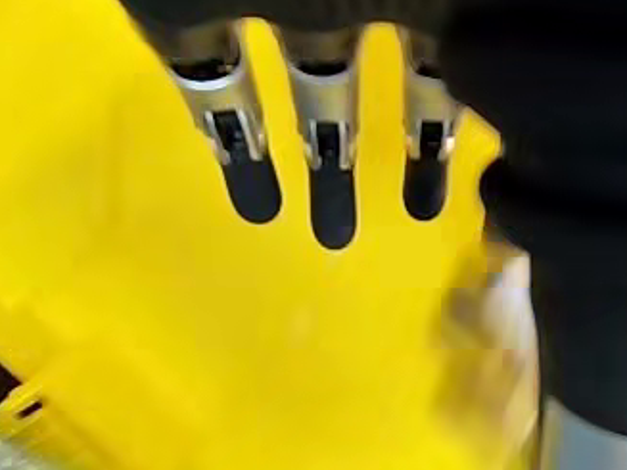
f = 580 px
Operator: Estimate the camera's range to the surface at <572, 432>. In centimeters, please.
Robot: approximately 7.6 cm
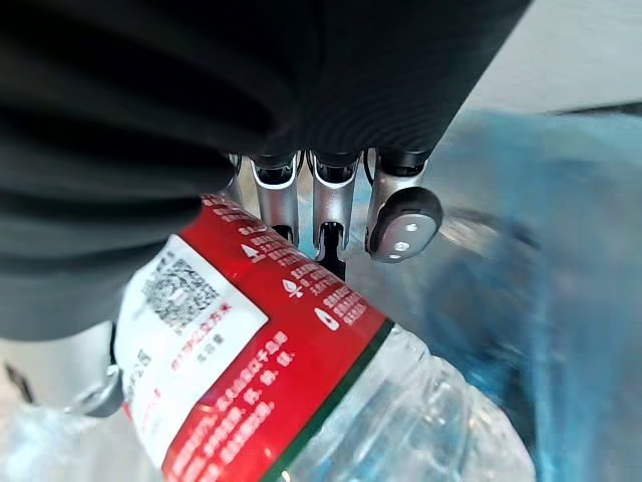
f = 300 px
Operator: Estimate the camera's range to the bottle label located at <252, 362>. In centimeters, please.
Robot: approximately 7.5 cm
